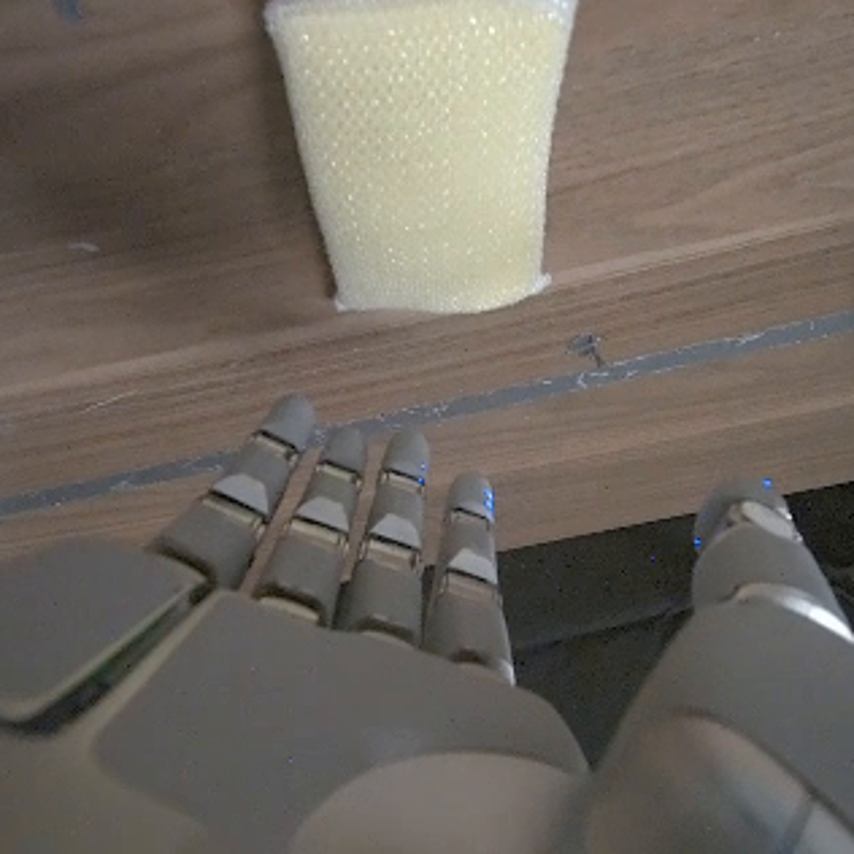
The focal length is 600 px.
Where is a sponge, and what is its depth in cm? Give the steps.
Location: (422, 149)
Edges: (301, 152), (549, 152)
Size in the image = 549 − 301 = 248 px
True size ≈ 7.0 cm
Depth = focal length × true size / size in the image = 600 × 7.0 / 248 = 16.9 cm
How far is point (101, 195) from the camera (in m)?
0.17
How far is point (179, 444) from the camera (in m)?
0.30
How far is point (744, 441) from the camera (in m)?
0.42
